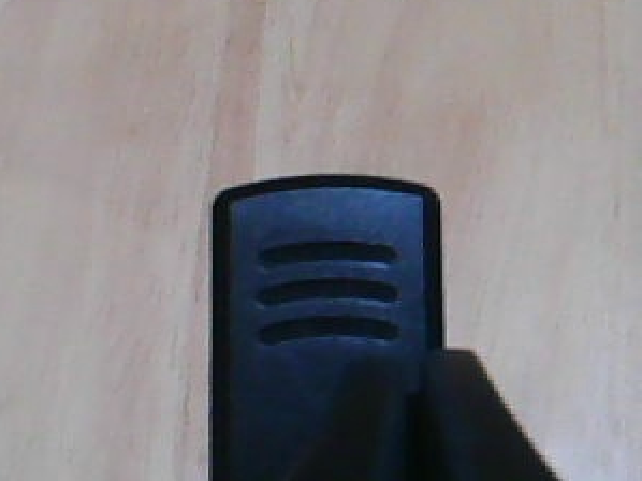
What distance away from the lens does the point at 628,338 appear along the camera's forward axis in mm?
224

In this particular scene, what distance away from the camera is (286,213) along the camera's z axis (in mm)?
143

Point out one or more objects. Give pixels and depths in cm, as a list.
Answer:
- stapler (331,284): 14.0 cm

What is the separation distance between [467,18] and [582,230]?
0.214 ft

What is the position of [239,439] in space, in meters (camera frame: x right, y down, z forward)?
(-0.010, 0.025, 0.139)

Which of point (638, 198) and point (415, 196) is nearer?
point (415, 196)

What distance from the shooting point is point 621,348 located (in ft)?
0.73

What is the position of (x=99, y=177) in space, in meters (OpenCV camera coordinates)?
(-0.052, -0.015, 0.257)

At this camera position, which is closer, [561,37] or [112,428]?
[112,428]

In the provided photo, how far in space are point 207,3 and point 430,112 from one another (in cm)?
6.7

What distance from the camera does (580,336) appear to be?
226 mm

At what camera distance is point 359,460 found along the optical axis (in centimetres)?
9.3

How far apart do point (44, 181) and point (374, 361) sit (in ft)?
0.53

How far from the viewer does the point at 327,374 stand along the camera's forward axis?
0.14 metres

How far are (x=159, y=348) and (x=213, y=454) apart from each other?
94 millimetres

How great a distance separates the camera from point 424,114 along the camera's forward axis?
254mm

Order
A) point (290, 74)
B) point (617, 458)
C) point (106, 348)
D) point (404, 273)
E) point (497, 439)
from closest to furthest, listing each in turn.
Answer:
point (497, 439) < point (404, 273) < point (617, 458) < point (106, 348) < point (290, 74)

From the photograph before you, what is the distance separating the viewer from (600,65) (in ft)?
0.83
